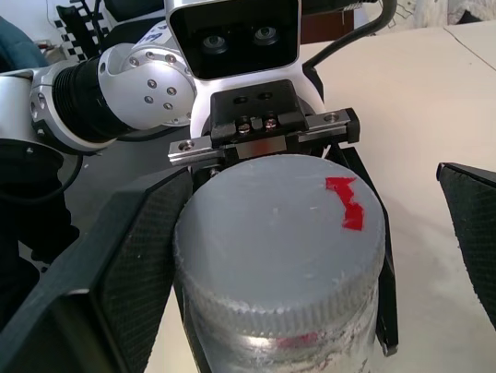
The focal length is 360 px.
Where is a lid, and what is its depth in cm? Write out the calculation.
Location: (277, 245)
Opposite edges: (175, 246), (383, 246)
Apparent size = 383 − 175 = 208 px
Physical size ≈ 4.4 cm
Distance from the camera = focal length × physical size ÷ apparent size = 360 × 4.4 ÷ 208 = 7.6 cm
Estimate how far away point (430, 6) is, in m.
1.148
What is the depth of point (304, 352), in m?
0.071
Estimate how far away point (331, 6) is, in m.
0.136
